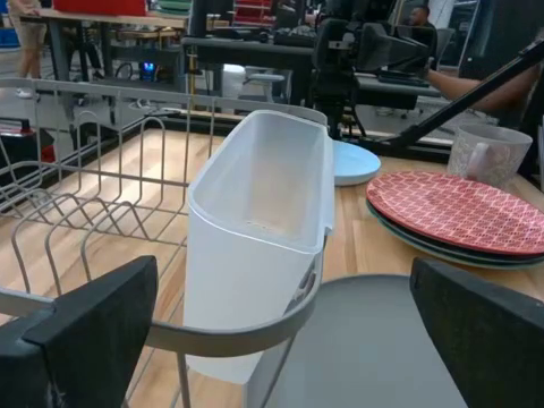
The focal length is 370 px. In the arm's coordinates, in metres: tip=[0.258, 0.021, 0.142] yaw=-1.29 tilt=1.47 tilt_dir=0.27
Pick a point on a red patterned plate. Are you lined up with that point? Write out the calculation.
Red patterned plate: at (448, 207)
Going straight down, the gripper lands at: (282, 304)
Gap right in the picture: about 0.244 m
Gap up in the picture: about 0.327 m
Picture right, in the arm's axes = (cos(yaw), sin(yaw)) = (cos(-1.29), sin(-1.29)) = (0.277, -0.961)
Picture up, in the arm's axes = (-sin(yaw), cos(yaw)) = (0.961, 0.277)
Move = gap right * picture right + gap up * picture up = 0.244 * (0.277, -0.961) + 0.327 * (0.961, 0.277) = (0.382, -0.144) m
Goal = tip + move = (0.258, 0.021) + (0.382, -0.144) = (0.640, -0.123) m
Length of the move = sqrt(0.382^2 + (-0.144)^2) = 0.408 m
Lined up (within 0.02 m)? 0.408 >= 0.02, so no
